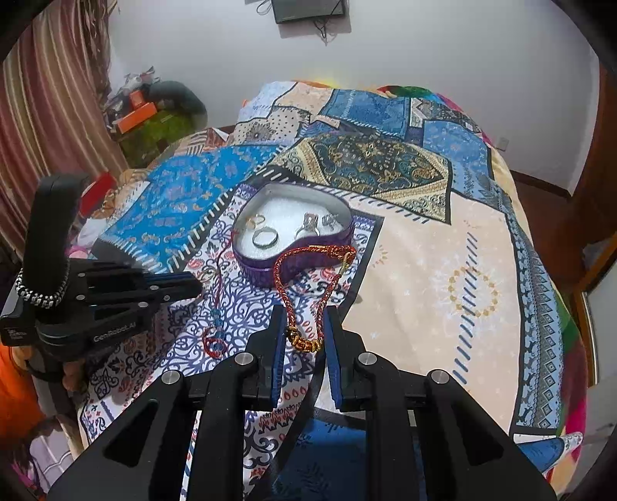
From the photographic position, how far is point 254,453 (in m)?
0.10

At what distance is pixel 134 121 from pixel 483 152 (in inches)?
68.66

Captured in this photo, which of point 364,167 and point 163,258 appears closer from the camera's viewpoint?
point 163,258

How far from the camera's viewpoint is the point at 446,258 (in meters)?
0.19

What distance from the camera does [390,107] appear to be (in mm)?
584

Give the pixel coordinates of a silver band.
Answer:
[265, 238]

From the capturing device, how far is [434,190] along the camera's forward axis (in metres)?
0.26

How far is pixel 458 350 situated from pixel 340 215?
14.4 cm

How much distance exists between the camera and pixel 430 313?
16.3cm

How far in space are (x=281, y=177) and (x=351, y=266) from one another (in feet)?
0.47

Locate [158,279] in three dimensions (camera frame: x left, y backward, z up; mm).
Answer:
(116, -169, -20)

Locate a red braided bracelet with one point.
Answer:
(309, 270)

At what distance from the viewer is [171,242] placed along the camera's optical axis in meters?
0.23

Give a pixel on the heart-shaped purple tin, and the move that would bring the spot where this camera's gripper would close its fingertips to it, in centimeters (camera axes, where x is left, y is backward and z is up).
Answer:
(266, 270), offset (2.5, -3.9, 2.6)

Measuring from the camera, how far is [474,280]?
0.17m

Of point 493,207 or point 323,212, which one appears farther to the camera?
point 493,207

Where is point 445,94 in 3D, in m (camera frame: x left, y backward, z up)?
(-0.851, -0.967, 0.939)

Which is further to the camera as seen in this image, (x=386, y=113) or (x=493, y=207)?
(x=386, y=113)

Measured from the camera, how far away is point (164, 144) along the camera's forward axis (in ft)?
3.65

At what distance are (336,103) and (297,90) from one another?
0.451ft
